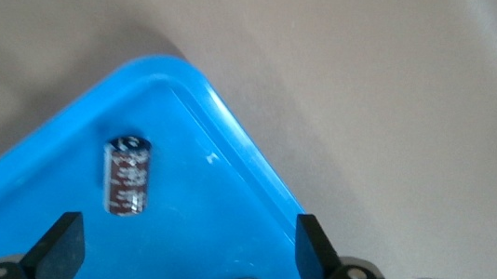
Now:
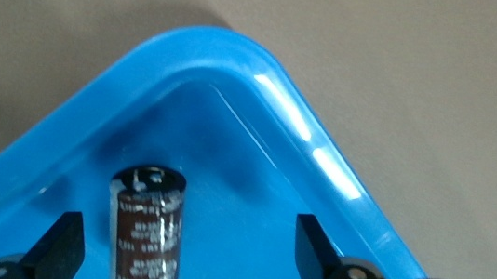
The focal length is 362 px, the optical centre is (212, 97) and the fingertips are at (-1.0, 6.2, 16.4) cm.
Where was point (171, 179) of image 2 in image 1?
[142, 143]
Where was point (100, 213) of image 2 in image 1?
[97, 165]
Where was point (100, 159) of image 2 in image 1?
[98, 131]
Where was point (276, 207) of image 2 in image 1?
[213, 168]
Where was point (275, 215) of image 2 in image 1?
[212, 172]
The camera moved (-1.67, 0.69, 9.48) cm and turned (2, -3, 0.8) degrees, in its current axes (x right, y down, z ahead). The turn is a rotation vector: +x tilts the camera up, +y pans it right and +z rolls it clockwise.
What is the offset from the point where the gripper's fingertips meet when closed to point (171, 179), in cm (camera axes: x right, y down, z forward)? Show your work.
Same point in image 1: (142, 143)
Lens distortion: small, but the point shifts too little to triangulate reliably
Estimated depth ≈ 14.8 cm
Right of the camera = (x - centre x) × depth / focal length = (171 - 212) × 14.8 / 362 = -1.7 cm
Down from the camera = (y - centre y) × depth / focal length = (179 - 97) × 14.8 / 362 = 3.4 cm
From the fingertips = (right, down, depth) - fingertips = (-1.7, 3.4, 14.8) - (-1.0, 6.2, 16.4) = (-0.7, -2.8, -1.6) cm
Between the fingers? no
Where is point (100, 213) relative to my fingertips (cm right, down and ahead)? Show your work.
Same point in image 1: (97, 165)
Lens distortion: small
Corrected for the turn = (97, 165) rotated by (-2, 3, -0.8) degrees = (118, 179)
Parallax in y = 179 - 213 = -34 px
Pixels from centre = 179 - 97 = 82 px
Depth = (focal length × move down - pixels from centre × move ahead) / parallax = (362 × 0.69 - 82 × 9.48) / (-34) = (249.78 - 777.36) / (-34) = -527.58 / (-34) = 15.5 cm
Right of the camera = (x - centre x) × depth / focal length = (100 - 212) × 15.5 / 362 = -4.8 cm
Down from the camera = (y - centre y) × depth / focal length = (213 - 97) × 15.5 / 362 = 5.0 cm
From the fingertips = (right, down, depth) - fingertips = (-4.8, 5.0, 15.5) - (-1.0, 6.2, 16.4) = (-3.8, -1.2, -0.9) cm
Between the fingers? maybe
